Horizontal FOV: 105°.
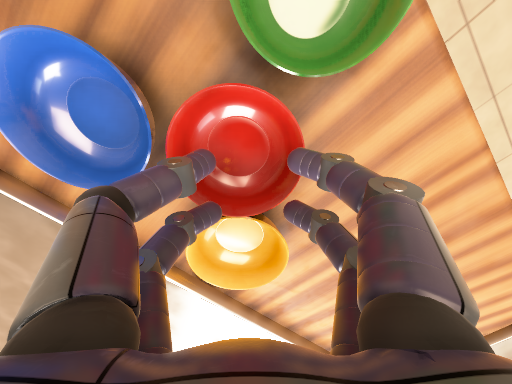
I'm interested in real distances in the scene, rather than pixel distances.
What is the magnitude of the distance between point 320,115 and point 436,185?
173mm

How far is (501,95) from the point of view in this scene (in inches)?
33.31

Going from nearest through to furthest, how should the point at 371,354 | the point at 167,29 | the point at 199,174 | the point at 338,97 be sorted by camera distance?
the point at 371,354 → the point at 199,174 → the point at 167,29 → the point at 338,97

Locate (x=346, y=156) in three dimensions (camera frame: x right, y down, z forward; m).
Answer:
(0.055, -0.022, 0.120)

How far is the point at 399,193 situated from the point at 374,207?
0.048ft

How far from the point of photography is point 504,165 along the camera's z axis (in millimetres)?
1007

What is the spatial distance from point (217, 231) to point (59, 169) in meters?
0.17

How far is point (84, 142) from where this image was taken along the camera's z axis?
0.645 feet

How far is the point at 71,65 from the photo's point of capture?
163 millimetres

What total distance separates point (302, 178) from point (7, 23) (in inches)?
11.48

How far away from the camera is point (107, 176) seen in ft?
0.63

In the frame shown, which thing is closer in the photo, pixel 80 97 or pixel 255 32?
pixel 255 32

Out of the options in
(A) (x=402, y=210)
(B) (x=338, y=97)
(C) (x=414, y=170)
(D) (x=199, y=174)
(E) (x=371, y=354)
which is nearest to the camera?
(E) (x=371, y=354)

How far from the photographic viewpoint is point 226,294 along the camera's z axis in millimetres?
336

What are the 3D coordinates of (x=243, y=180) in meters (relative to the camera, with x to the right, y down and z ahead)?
(-0.014, -0.013, 0.220)

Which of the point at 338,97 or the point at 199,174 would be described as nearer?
the point at 199,174

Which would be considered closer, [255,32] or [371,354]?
[371,354]

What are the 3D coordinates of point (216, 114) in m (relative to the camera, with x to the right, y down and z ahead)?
(-0.037, -0.073, 0.184)

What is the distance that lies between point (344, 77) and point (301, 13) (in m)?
0.06

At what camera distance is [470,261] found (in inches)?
11.94

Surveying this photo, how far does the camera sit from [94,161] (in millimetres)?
199

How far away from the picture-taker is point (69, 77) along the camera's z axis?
0.557 feet

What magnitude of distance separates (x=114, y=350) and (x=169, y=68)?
0.20 m
